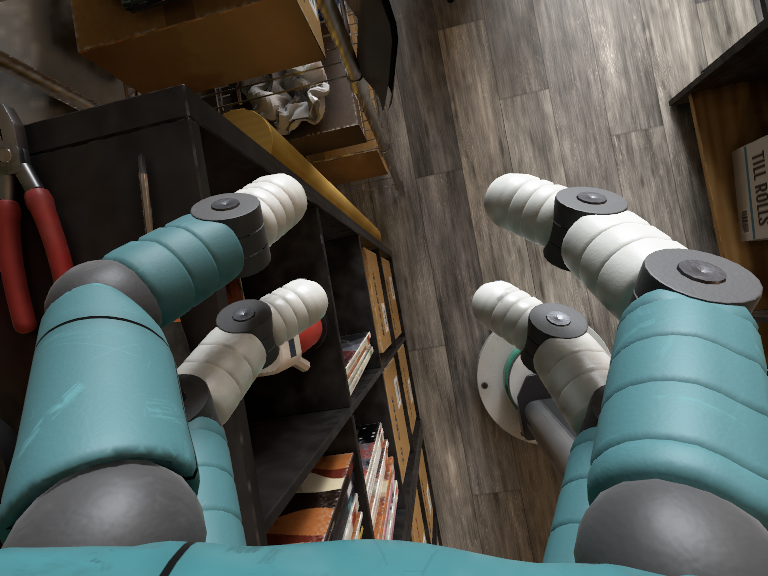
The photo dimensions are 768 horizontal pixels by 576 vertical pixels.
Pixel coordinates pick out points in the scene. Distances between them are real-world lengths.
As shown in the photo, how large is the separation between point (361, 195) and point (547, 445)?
1.081 meters

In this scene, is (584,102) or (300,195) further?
(584,102)

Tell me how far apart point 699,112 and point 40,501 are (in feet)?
6.087

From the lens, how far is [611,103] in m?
1.553

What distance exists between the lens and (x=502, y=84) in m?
1.605

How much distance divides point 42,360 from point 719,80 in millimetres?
1843

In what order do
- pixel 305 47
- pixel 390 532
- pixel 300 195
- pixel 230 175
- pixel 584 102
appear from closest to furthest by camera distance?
1. pixel 300 195
2. pixel 230 175
3. pixel 305 47
4. pixel 390 532
5. pixel 584 102

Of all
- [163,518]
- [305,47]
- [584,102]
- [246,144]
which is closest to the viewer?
[163,518]

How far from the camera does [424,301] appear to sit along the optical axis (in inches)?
64.50

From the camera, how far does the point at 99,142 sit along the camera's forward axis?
327 millimetres

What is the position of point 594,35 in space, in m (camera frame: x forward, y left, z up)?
(1.562, -0.768, 0.922)

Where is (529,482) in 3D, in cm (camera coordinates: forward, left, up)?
(158.4, -53.8, -72.0)

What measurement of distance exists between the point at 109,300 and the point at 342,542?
5.5 cm

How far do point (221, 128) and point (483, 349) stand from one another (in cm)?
134.7

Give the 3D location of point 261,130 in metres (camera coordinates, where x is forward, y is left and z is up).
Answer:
(0.594, 0.170, 0.219)

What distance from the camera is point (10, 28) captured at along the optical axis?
629 mm

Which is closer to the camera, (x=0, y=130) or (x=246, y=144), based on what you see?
(x=0, y=130)

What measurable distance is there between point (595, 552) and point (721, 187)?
5.868 feet

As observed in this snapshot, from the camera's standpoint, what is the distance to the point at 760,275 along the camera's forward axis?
1.396 m

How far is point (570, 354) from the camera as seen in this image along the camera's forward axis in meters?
0.112

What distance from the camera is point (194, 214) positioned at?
0.099 meters

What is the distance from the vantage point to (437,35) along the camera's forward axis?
163.8 cm

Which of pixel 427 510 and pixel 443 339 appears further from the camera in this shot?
pixel 443 339
